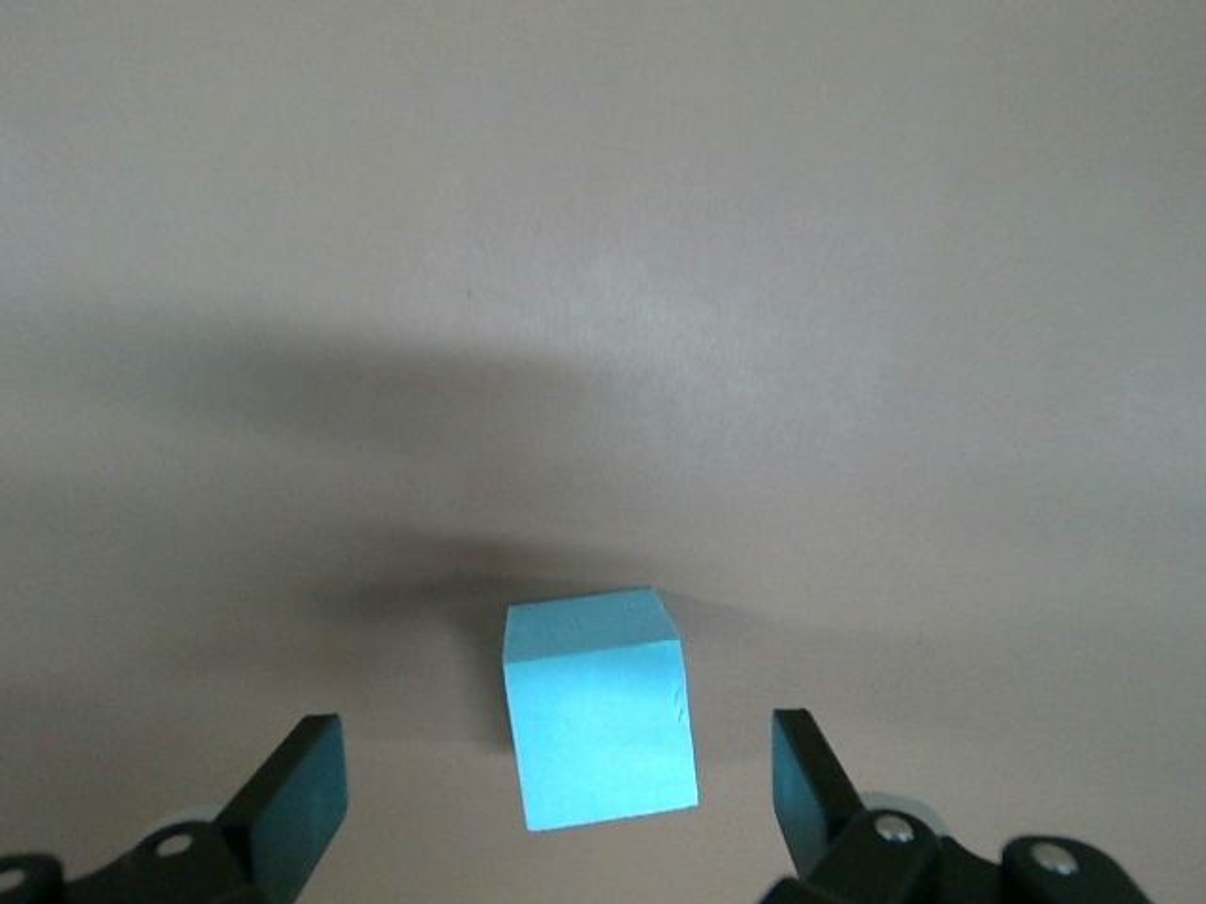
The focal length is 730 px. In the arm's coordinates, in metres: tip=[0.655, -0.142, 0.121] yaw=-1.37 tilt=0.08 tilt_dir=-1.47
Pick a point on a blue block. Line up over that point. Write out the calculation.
Blue block: at (592, 663)
Going straight down, the gripper lands at: (551, 566)
Gap right in the picture ≈ 0.013 m
Gap up in the picture ≈ -0.017 m
Picture right, in the arm's axes = (cos(yaw), sin(yaw)) = (cos(-1.37), sin(-1.37)) = (0.199, -0.980)
Picture up, in the arm's axes = (-sin(yaw), cos(yaw)) = (0.980, 0.199)
Move = gap right × picture right + gap up × picture up = 0.013 × (0.199, -0.980) + (-0.017) × (0.980, 0.199) = (-0.014, -0.016) m
New position = tip + move = (0.655, -0.142) + (-0.014, -0.016) = (0.641, -0.158) m
Distance to move = √((-0.014)² + (-0.016)²) = 0.021 m
Already lined up (within 0.02 m)? 0.021 ≥ 0.02, so no
